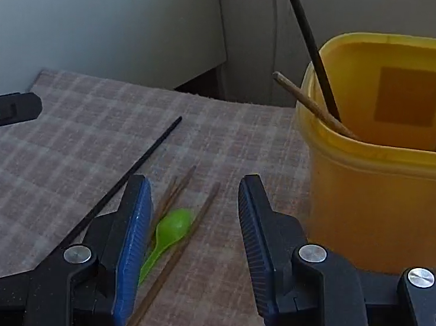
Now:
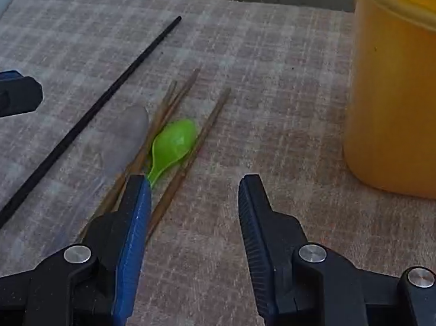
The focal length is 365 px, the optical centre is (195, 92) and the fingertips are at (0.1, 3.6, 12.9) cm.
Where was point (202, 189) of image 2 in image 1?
[195, 264]
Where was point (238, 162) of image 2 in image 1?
[224, 244]
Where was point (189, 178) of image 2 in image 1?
[185, 255]
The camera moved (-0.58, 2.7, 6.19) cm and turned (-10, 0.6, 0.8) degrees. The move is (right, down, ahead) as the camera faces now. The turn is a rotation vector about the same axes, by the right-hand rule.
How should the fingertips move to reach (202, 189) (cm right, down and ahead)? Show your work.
Same point in image 1: (195, 264)
Lens distortion: too large to triangulate
Estimated depth ≈ 21.3 cm
Right of the camera = (x − centre x) × depth / focal length = (202 − 195) × 21.3 / 365 = 0.4 cm
Down from the camera = (y − centre y) × depth / focal length = (189 − 92) × 21.3 / 365 = 5.7 cm
From the fingertips = (right, down, depth) − fingertips = (0.4, 5.7, 21.3) − (0.1, 3.6, 12.9) = (0.3, 2.1, 8.4) cm
Between the fingers? no
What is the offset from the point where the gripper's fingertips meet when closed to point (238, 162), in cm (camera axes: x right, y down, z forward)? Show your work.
Same point in image 1: (224, 244)
Lens distortion: too large to triangulate
Estimated depth ≈ 22.2 cm
Right of the camera = (x − centre x) × depth / focal length = (238 − 195) × 22.2 / 365 = 2.6 cm
Down from the camera = (y − centre y) × depth / focal length = (162 − 92) × 22.2 / 365 = 4.3 cm
From the fingertips = (right, down, depth) − fingertips = (2.6, 4.3, 22.2) − (0.1, 3.6, 12.9) = (2.5, 0.7, 9.3) cm
Between the fingers? no
